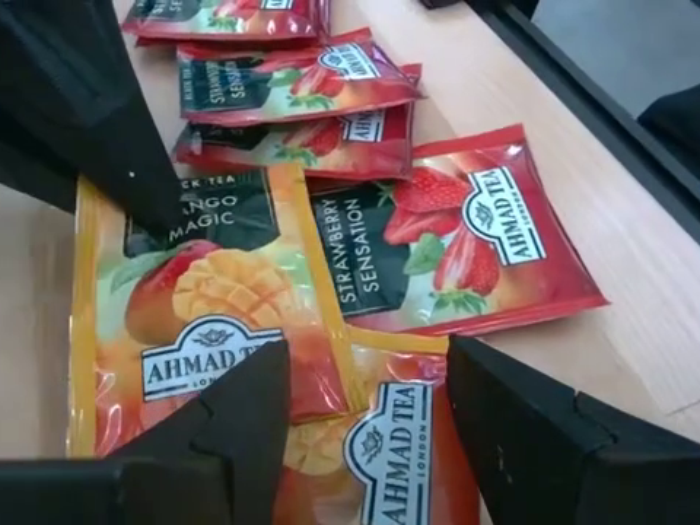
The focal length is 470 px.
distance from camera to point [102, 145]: 10.9 cm
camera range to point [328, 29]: 17.8 cm
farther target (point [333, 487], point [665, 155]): point [665, 155]
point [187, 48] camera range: 16.3 cm
